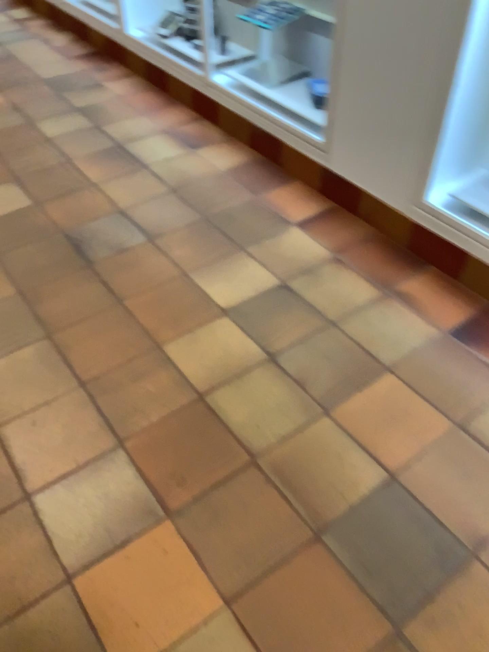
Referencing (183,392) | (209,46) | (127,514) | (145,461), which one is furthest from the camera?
(209,46)

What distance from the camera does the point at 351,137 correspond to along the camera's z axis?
2.07 m

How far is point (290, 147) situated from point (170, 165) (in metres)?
0.55

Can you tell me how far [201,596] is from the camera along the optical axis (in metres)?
1.18

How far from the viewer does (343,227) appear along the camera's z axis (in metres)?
2.15

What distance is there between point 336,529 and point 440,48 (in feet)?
4.52

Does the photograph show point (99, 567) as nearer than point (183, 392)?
Yes

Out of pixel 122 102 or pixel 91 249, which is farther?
pixel 122 102

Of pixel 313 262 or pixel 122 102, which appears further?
pixel 122 102

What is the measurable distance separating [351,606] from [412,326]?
2.93 ft

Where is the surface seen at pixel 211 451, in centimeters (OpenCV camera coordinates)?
(-8, 35, 144)

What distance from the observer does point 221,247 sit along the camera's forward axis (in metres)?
2.06

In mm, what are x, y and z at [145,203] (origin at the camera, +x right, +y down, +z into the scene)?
(-408, -478, 2273)

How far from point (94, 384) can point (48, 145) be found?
1.56 metres

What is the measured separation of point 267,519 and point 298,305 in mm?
749

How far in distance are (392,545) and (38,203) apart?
1.87 m

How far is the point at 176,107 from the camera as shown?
2953 millimetres

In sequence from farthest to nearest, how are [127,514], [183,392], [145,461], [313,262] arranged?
1. [313,262]
2. [183,392]
3. [145,461]
4. [127,514]

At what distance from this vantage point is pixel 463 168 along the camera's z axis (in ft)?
6.41

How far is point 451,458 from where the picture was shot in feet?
4.63

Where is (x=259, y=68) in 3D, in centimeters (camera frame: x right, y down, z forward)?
(9, -132, 289)

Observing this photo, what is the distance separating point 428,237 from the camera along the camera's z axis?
6.33ft

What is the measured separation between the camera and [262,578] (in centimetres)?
121
